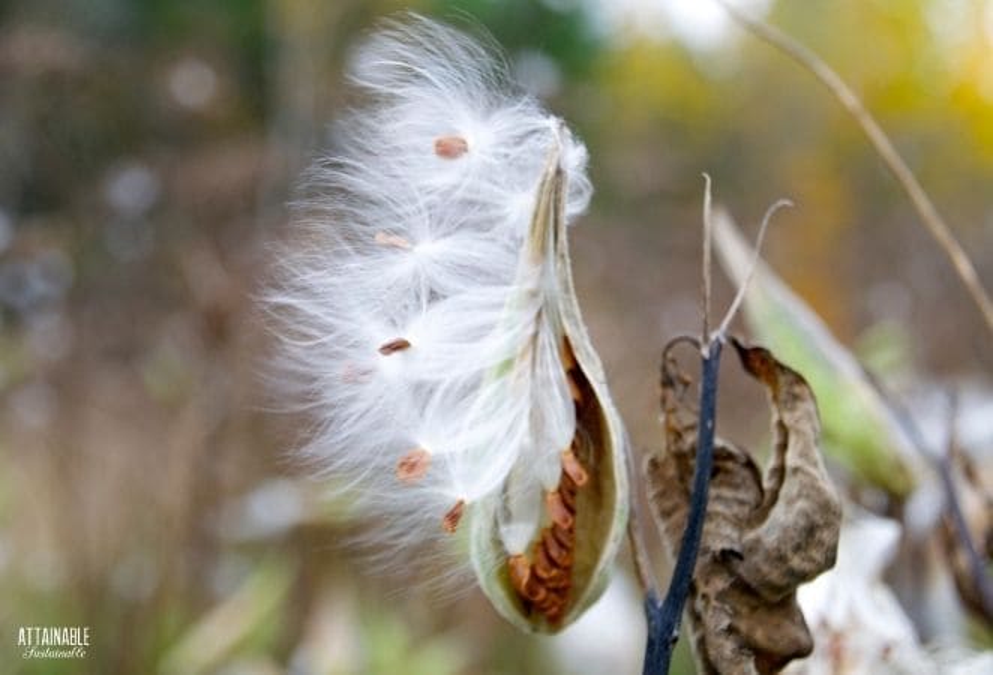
pixel x=510, y=224 range from camera: 43 cm.
range to the open seed pod at x=584, y=462: 39 cm.
pixel x=531, y=413 depth estimate: 40 cm.
the thin twig at x=707, y=258 / the open seed pod at x=584, y=462 distance: 5 cm.
the thin twig at x=707, y=258 z distance from camera: 37 cm.
pixel x=485, y=272 ↔ pixel x=518, y=567 distance: 7 cm.
